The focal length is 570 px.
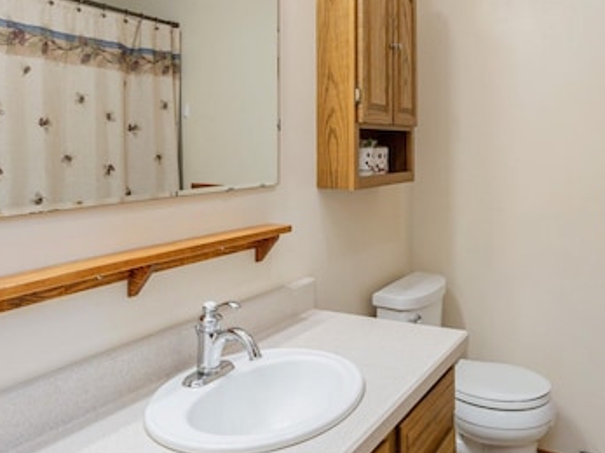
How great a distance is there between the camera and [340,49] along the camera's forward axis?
5.49ft

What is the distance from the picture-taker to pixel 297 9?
165 centimetres

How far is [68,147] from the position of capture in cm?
111

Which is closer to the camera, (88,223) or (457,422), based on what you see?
(88,223)

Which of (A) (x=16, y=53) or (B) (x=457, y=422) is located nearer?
(A) (x=16, y=53)

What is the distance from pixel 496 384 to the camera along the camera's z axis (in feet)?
6.49

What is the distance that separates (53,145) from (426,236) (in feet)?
5.57

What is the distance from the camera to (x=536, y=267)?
2.20m

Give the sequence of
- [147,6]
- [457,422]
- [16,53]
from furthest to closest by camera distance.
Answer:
1. [457,422]
2. [147,6]
3. [16,53]

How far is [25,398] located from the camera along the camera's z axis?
1.05 metres

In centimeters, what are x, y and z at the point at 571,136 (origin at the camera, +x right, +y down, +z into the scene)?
(104, -34, 206)

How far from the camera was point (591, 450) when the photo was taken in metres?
2.17

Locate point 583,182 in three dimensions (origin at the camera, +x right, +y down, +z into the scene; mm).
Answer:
(1078, -169, 2057)

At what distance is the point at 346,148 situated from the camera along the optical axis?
1.72 metres

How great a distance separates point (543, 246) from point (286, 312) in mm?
1140

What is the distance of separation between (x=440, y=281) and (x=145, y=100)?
4.77 feet

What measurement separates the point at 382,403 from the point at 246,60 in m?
0.92

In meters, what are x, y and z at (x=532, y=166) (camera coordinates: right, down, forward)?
(0.92, -0.24, 2.15)

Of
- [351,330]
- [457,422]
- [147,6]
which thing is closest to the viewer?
[147,6]

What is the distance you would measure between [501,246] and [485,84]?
0.67 metres

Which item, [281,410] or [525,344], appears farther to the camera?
[525,344]

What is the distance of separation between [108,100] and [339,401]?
75 centimetres

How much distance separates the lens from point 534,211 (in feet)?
7.13
